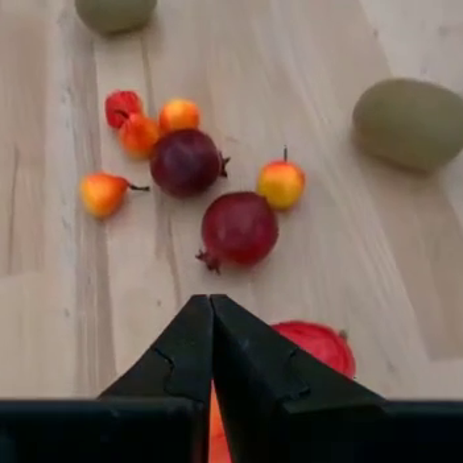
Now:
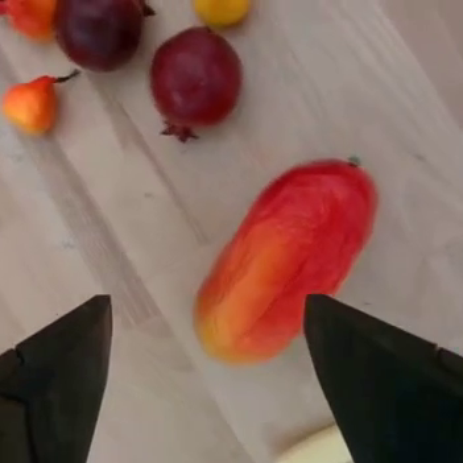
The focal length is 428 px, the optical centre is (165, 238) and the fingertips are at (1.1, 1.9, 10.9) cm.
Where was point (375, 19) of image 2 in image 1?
[383, 254]
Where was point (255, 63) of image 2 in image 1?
[285, 242]
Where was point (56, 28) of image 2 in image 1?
[151, 153]
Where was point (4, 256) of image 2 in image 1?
[5, 299]
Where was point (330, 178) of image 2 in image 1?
[324, 339]
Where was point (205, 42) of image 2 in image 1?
[258, 206]
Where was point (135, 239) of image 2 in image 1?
[128, 334]
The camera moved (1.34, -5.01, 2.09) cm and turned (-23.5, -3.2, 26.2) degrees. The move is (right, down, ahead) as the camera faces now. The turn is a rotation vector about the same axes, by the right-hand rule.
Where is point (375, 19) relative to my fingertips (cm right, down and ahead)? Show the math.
Match in image 1: (383, 254)
Lens distortion: small
Without the rotation = (383, 254) rotated by (23.5, 3.2, -26.2) degrees = (382, -51)
Shift in y = -51 - 19 = -70 px
Pixels from centre = -51 - 238 = -289 px
Depth = (focal length * move down - pixels from centre * move ahead) / shift = (428 * (-5.01) - (-289) * 2.09) / (-70) = (-2144.28 - (-604.01)) / (-70) = -1540.27 / (-70) = 22.0 cm
Right of the camera: about 10.9 cm
Down from the camera: about -11.4 cm
From the fingertips = (right, down, depth) - fingertips = (10.9, -11.4, 22.0) - (1.1, 1.9, 10.9) = (9.8, -13.3, 11.1) cm
Between the fingers? no
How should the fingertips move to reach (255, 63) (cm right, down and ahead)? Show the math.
Match in image 1: (285, 242)
Lens distortion: small
Without the rotation = (285, 242) rotated by (23.5, 3.2, -26.2) degrees = (271, -8)
Shift in y = -8 - 63 = -71 px
Pixels from centre = -8 - 238 = -246 px
Depth = (focal length * move down - pixels from centre * move ahead) / shift = (428 * (-5.01) - (-246) * 2.09) / (-71) = (-2144.28 - (-514.14)) / (-71) = -1630.14 / (-71) = 23.0 cm
Right of the camera = (x - centre x) * depth / focal length = (255 - 165) * 23.0 / 428 = 4.8 cm
Down from the camera = (y - centre y) * depth / focal length = (63 - 238) * 23.0 / 428 = -9.4 cm
From the fingertips = (right, down, depth) - fingertips = (4.8, -9.4, 23.0) - (1.1, 1.9, 10.9) = (3.7, -11.3, 12.1) cm
Between the fingers? no
